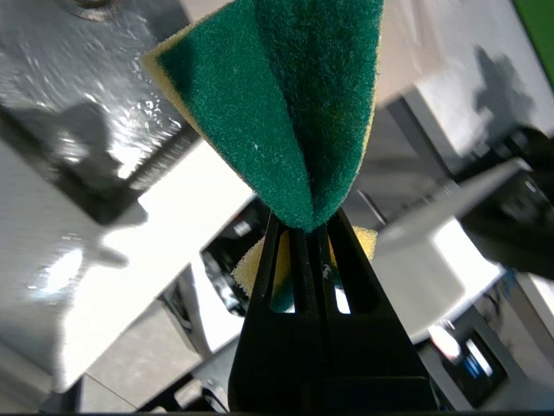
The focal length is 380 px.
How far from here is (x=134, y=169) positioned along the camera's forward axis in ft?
2.101

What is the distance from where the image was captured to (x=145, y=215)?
1.485 feet

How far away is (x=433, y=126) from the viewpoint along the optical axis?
0.662 m

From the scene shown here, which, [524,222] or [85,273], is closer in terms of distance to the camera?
[524,222]

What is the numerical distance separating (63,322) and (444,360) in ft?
1.541

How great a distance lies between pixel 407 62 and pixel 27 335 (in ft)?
2.199

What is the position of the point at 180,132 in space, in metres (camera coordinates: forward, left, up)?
(0.668, 0.171, 0.134)

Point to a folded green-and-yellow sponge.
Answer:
(280, 109)

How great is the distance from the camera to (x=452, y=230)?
32.3 centimetres

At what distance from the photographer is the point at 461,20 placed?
2.213 ft

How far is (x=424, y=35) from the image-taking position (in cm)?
65.0

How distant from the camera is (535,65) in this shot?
28.95 inches

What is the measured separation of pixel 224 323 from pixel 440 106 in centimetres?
84.8

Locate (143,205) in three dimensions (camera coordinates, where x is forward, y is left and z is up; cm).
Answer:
(45.2, 16.1, 0.2)

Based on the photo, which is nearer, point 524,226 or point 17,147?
point 524,226

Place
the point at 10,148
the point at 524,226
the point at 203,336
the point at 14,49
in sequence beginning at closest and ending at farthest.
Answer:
the point at 524,226, the point at 10,148, the point at 14,49, the point at 203,336

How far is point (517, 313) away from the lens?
88.0 cm

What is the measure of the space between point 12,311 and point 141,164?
31.1 centimetres
